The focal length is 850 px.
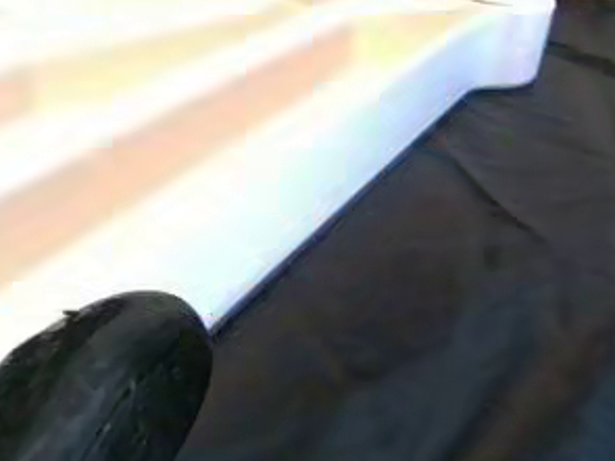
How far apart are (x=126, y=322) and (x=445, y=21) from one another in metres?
0.266

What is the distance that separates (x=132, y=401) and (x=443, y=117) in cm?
26.0

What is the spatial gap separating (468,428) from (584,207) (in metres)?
0.123

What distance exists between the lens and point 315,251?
23.6 centimetres

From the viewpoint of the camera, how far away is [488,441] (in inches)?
6.57

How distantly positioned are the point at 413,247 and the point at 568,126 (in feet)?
0.412

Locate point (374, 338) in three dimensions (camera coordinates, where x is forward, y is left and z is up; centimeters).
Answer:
(20.2, -1.6, -2.6)

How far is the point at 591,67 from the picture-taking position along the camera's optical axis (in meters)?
0.390

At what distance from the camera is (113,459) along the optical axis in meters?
0.074

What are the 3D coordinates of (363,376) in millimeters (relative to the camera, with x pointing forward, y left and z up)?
(188, -13, -33)

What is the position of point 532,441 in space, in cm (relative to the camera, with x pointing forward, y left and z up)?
(16.7, -4.6, -4.3)

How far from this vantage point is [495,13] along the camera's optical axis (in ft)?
1.085

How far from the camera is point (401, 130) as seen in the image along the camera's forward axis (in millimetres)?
285

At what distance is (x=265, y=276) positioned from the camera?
220 mm

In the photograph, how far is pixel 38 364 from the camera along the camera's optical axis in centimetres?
7.6

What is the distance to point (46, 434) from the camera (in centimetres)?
6.9

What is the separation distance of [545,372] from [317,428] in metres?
0.056
